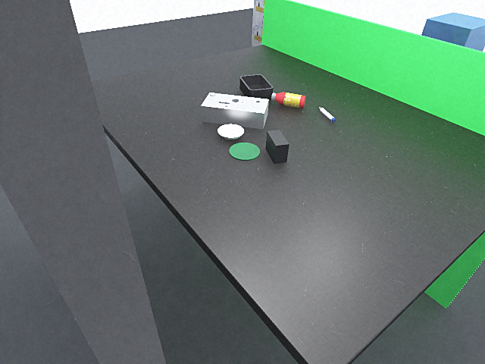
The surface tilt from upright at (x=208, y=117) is 0 deg.
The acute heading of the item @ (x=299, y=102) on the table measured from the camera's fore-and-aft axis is 72 deg.
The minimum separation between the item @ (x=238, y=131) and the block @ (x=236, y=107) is 2.7 centimeters.
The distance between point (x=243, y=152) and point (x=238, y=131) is 11.7 centimeters.
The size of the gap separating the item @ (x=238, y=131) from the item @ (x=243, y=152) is 1.7 centimeters.
